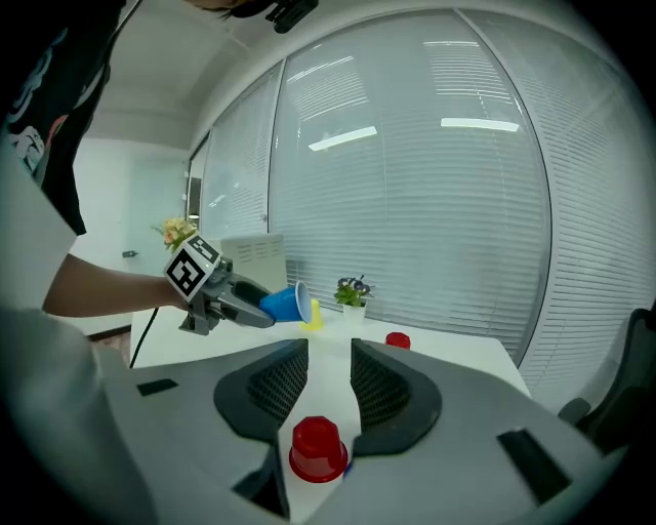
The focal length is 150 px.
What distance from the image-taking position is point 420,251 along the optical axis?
42.3cm

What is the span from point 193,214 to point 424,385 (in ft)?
9.151

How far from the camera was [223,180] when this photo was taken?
952 mm

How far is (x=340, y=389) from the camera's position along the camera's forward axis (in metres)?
0.234

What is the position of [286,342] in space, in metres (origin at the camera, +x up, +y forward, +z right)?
(-0.057, 0.100, -0.030)

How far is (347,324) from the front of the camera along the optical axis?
0.461 m

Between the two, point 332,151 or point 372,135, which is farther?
point 332,151

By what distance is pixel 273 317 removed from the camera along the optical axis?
0.237 meters

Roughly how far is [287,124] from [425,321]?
1039mm

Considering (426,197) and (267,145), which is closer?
(426,197)

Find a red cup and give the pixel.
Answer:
[317,447]

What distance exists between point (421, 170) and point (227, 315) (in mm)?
594

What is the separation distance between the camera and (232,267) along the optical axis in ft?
0.829

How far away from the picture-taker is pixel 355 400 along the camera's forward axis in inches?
8.22

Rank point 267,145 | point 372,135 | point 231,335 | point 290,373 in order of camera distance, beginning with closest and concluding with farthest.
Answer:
1. point 290,373
2. point 231,335
3. point 372,135
4. point 267,145

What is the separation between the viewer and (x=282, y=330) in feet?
1.379

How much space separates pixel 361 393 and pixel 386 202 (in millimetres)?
491

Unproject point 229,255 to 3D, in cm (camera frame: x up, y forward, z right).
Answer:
(1.8, 38.1, -27.5)
